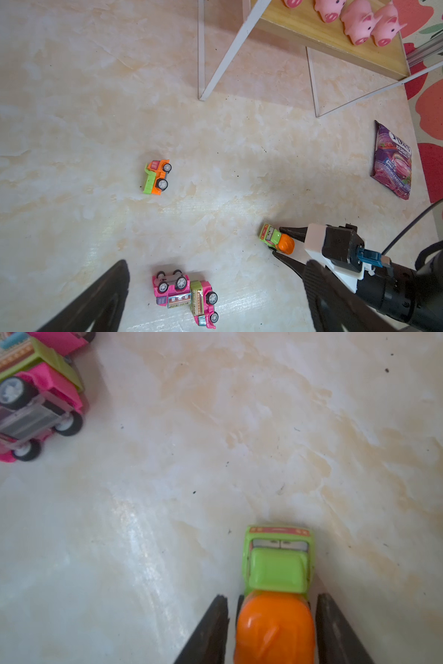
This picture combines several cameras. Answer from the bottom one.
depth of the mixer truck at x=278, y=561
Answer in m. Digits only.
0.087
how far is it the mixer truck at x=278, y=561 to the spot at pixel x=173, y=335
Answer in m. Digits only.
0.126
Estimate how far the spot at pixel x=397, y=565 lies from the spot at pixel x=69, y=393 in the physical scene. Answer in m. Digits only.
0.169
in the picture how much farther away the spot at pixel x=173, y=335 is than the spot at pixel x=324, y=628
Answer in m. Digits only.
0.056
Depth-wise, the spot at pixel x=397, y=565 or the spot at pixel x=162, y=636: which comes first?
spot at pixel x=397, y=565
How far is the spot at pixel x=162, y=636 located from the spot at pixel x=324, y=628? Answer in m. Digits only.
0.074
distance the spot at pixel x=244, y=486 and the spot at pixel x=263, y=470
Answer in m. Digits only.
0.012
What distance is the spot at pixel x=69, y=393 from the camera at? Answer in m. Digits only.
0.130
